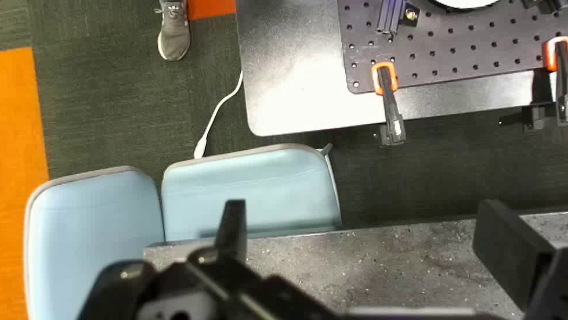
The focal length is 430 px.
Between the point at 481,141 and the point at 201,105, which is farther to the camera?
the point at 201,105

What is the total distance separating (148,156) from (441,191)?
1080 millimetres

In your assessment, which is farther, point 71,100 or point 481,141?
point 71,100

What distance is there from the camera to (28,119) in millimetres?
1695

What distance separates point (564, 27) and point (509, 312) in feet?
1.237

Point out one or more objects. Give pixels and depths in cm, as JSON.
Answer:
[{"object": "counter", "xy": [357, 271], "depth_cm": 59.4}]

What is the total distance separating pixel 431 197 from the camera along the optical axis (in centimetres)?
148.4

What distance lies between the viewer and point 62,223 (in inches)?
28.91

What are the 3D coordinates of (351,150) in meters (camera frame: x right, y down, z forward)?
(0.242, -0.035, 1.521)

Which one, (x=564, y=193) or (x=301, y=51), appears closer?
(x=301, y=51)

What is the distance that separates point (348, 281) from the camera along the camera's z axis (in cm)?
59.6

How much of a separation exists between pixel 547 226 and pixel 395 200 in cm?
93.4

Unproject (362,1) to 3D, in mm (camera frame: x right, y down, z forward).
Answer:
(105, -214, 579)

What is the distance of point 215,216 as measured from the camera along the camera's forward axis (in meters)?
0.960

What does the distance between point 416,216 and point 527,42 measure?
39.82 inches

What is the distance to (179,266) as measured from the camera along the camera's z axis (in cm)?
11.7

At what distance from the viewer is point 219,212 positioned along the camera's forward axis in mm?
959

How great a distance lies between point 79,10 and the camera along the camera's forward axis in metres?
1.644
